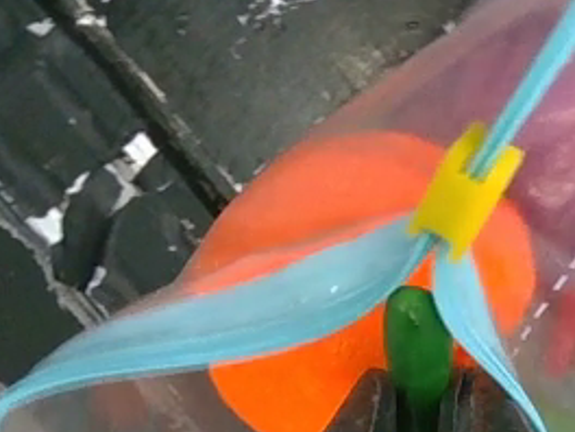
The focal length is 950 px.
Query: What's the distance from my viewpoint to the point at (66,304)? [millimeters] Digits only.
Result: 387
Query: Give me the depth of the point at (399,42). [millimeters] Digits only.
Result: 325
Query: For this image, determine the depth of the point at (1,278). [millimeters] Digits only.
Result: 393
